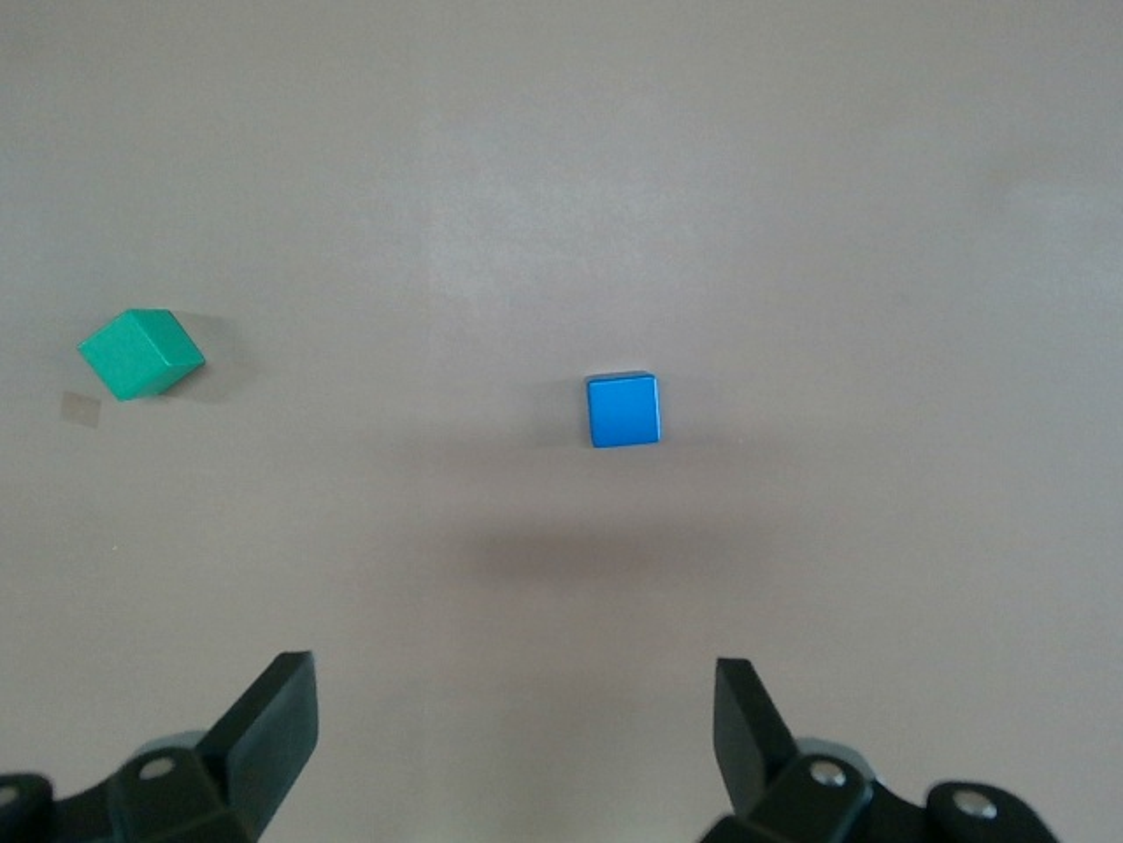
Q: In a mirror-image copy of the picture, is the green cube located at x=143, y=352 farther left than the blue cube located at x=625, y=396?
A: No
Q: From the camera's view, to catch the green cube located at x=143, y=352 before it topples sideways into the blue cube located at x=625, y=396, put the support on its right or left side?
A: Right
